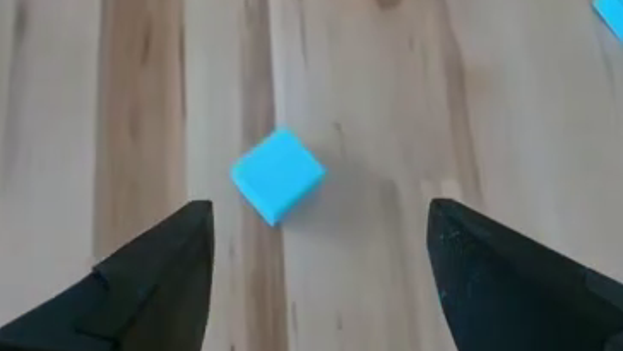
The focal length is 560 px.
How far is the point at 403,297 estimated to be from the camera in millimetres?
264

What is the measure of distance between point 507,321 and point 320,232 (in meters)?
0.186

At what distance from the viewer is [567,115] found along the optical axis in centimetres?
29.0

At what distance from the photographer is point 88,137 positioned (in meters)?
0.262

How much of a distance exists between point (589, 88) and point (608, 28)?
38 mm

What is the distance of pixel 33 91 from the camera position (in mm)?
264

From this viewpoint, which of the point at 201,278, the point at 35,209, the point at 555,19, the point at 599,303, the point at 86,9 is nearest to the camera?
the point at 599,303

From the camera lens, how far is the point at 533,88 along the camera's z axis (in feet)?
0.954

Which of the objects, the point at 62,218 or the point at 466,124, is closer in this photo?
the point at 62,218

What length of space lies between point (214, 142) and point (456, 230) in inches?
7.46

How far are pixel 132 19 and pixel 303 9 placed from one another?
89 mm

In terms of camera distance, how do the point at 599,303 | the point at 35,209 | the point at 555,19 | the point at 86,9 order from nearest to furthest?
the point at 599,303, the point at 35,209, the point at 86,9, the point at 555,19

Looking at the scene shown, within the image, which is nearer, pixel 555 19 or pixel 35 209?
pixel 35 209

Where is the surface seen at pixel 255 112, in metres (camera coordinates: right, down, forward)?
(-0.028, -0.032, 0.273)

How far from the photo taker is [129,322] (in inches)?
2.44

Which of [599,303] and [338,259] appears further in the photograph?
[338,259]

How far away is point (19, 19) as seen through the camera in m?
0.270

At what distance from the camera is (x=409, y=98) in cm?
28.3

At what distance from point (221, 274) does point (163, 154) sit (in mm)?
63

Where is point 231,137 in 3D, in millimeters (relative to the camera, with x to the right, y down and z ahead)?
(-39, -19, 270)

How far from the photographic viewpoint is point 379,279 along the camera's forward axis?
26.4 cm

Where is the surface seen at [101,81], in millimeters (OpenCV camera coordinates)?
(-105, -47, 268)

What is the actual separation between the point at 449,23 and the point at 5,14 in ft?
0.759
